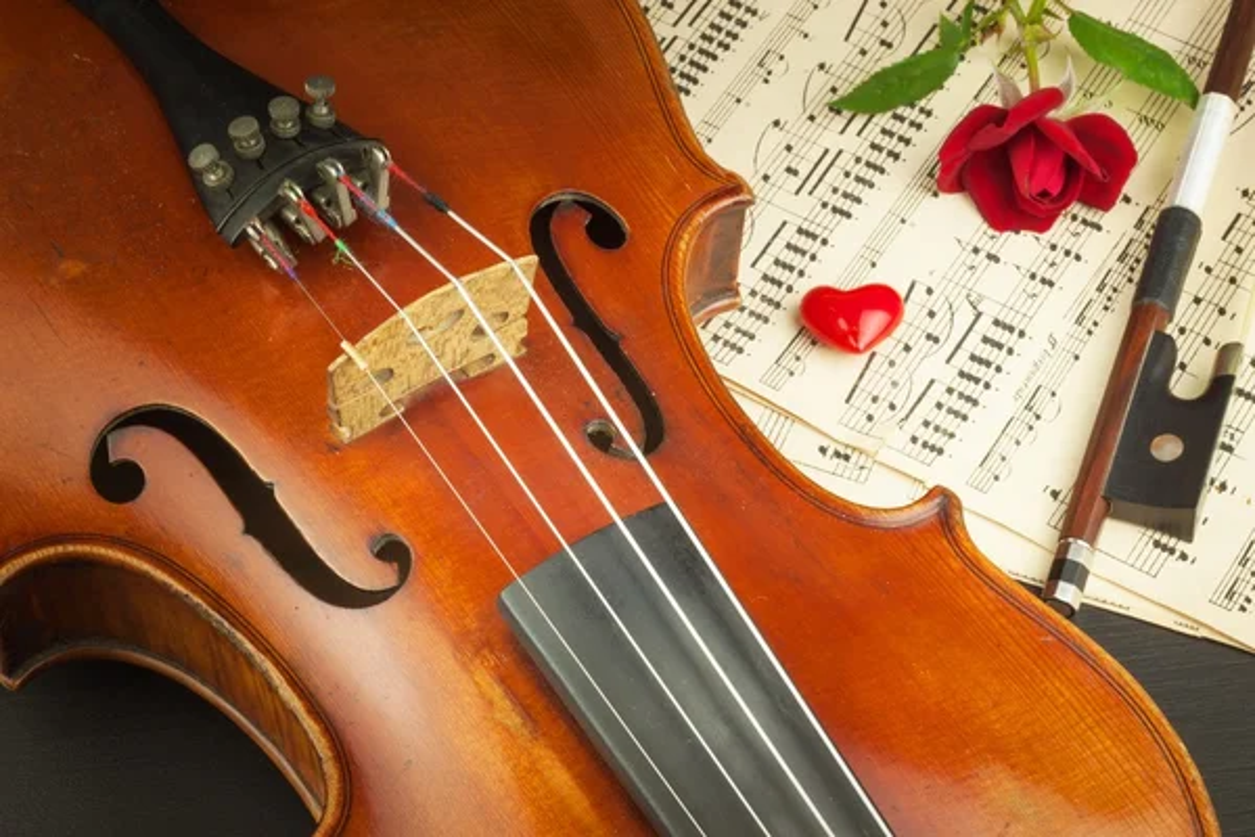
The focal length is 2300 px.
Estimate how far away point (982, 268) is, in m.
0.558
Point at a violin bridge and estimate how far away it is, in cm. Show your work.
Location: (442, 340)
Edge pixels: (329, 413), (534, 279)
Size in pixels = √((534 − 329)² + (413 − 279)²) = 245 px
Actual size ≈ 4.7 cm
Distance = focal length × actual size ÷ size in pixels = 2300 × 4.7 ÷ 245 = 44.1 cm
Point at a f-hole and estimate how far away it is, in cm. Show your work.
Location: (245, 505)
Edge pixels: (107, 425), (392, 593)
Size in pixels = √((392 − 107)² + (593 − 425)²) = 331 px
Actual size ≈ 6.4 cm
Distance = focal length × actual size ÷ size in pixels = 2300 × 6.4 ÷ 331 = 44.5 cm
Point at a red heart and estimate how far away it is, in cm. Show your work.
Location: (852, 314)
Edge pixels: (802, 317), (900, 314)
Size in pixels = √((900 − 802)² + (317 − 314)²) = 98 px
Actual size ≈ 2.3 cm
Distance = focal length × actual size ÷ size in pixels = 2300 × 2.3 ÷ 98 = 54.0 cm
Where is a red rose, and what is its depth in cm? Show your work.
Location: (1036, 162)
Edge pixels: (942, 164), (1136, 157)
Size in pixels = √((1136 − 942)² + (164 − 157)²) = 194 px
Actual size ≈ 4.7 cm
Distance = focal length × actual size ÷ size in pixels = 2300 × 4.7 ÷ 194 = 55.7 cm
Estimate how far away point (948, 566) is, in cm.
44.3
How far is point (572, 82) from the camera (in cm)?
50.1
